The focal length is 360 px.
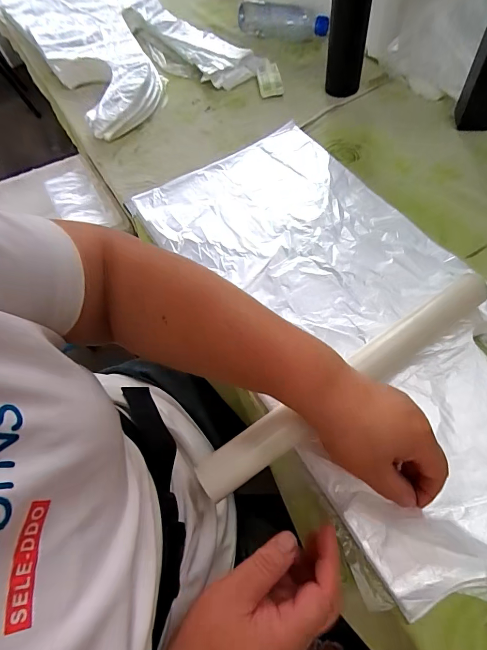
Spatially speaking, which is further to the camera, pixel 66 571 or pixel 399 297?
pixel 399 297

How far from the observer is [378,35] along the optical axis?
2.518 ft

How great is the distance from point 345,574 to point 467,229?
1.565ft

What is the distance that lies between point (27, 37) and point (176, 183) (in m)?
0.690

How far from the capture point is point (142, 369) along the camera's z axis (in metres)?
0.525

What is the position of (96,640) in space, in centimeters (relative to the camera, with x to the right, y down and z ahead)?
(-7.9, 17.0, 18.6)

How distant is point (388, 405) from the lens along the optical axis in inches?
10.08

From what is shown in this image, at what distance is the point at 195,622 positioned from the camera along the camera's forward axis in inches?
9.05

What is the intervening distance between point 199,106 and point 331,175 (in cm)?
35.2

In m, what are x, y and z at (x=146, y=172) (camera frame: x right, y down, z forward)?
(-0.165, -0.263, 0.660)

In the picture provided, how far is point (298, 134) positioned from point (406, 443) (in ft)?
1.790

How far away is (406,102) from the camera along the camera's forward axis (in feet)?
2.146

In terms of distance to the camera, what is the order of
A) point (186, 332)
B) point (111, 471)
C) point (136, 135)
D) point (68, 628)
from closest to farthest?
point (68, 628) < point (111, 471) < point (186, 332) < point (136, 135)

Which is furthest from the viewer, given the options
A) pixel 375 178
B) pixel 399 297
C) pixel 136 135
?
pixel 136 135

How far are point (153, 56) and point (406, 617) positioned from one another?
106.5 cm

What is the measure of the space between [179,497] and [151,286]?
19.8 cm

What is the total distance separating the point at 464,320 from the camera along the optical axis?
393mm

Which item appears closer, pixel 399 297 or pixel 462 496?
pixel 462 496

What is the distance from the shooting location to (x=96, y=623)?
191 mm

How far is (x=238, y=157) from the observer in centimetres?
60.3

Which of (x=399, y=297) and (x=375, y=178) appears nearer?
(x=399, y=297)

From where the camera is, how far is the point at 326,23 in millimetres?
785

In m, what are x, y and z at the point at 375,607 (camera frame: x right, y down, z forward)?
(0.113, 0.240, 0.281)
